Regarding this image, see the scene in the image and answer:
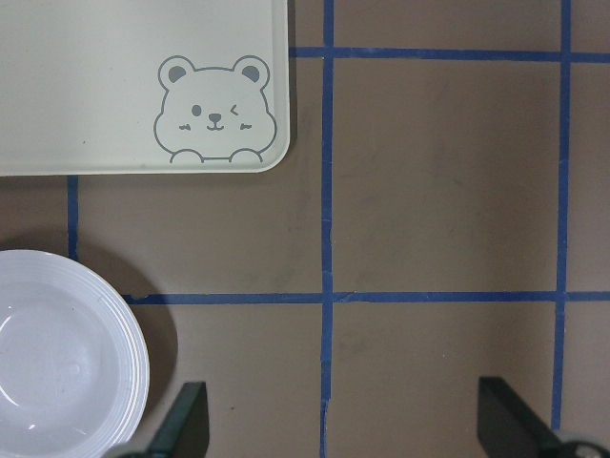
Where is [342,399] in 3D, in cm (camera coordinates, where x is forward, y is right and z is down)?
(44.1, 3.2, 17.3)

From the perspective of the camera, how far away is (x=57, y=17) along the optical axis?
0.411 metres

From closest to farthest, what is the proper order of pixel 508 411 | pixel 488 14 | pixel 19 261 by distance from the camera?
pixel 508 411
pixel 19 261
pixel 488 14

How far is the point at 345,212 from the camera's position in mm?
433

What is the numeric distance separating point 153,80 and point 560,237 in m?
0.428

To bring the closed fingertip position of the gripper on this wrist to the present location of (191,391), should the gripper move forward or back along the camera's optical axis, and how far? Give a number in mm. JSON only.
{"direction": "back", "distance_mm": 22}

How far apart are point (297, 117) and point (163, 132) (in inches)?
5.08

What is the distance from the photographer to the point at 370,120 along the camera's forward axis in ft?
1.410

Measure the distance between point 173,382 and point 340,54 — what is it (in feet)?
1.176

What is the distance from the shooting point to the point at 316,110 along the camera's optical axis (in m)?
0.427

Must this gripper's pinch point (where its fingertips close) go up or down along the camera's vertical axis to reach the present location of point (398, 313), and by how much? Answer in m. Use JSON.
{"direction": "down", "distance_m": 0.027}

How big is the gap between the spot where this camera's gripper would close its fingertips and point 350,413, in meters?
0.311

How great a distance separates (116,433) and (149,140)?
0.278m

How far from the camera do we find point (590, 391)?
0.452 m

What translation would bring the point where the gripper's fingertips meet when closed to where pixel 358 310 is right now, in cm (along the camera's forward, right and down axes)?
(27.8, 3.7, 2.4)

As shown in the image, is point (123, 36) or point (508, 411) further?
point (123, 36)

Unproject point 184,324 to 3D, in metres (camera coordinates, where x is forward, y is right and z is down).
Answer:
(0.431, -0.124, 0.097)

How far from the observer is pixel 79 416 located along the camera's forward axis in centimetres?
42.0

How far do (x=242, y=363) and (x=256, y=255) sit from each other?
0.108 m

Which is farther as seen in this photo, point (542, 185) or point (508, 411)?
point (542, 185)

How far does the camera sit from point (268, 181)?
1.404 feet

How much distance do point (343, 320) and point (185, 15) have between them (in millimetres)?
330

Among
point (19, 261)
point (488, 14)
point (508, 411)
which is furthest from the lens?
point (488, 14)

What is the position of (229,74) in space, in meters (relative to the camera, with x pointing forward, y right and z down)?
(0.420, -0.078, -0.144)

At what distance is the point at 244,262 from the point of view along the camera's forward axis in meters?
0.431

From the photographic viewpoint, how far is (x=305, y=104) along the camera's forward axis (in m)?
0.426
